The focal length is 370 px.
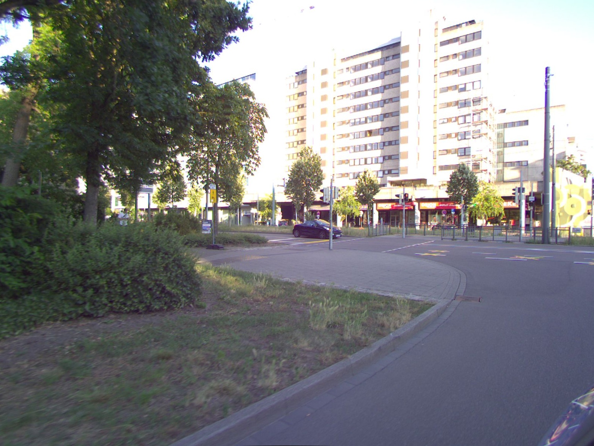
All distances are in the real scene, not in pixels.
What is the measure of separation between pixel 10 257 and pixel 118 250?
1449 mm

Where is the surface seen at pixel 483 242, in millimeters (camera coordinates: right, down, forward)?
(10771, 1061, 21633)

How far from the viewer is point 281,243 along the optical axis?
20.5 m

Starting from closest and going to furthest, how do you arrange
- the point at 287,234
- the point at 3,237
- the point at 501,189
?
the point at 3,237 < the point at 287,234 < the point at 501,189

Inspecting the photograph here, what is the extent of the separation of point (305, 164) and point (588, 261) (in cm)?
2180

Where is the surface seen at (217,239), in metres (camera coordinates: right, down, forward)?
(-4.05, 0.78, 18.61)

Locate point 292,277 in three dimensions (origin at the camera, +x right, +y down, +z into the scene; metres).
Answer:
(-0.13, 1.37, 9.61)

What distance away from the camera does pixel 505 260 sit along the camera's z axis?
44.2ft

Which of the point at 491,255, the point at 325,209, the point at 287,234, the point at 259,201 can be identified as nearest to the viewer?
the point at 491,255

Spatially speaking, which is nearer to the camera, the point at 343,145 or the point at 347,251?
the point at 347,251

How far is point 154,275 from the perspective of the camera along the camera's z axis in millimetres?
5273

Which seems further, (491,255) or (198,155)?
(198,155)

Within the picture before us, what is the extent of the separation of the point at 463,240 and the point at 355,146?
57.7 metres

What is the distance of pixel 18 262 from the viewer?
5.15 metres

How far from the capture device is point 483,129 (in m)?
63.6

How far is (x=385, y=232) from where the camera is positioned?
30.2m

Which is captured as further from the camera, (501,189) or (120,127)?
(501,189)

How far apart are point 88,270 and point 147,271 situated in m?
0.76

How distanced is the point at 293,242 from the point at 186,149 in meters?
8.07

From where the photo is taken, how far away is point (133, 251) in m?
5.52

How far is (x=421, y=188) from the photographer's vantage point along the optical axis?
56926 millimetres

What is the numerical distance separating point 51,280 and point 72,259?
0.40 meters

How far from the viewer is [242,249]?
668 inches
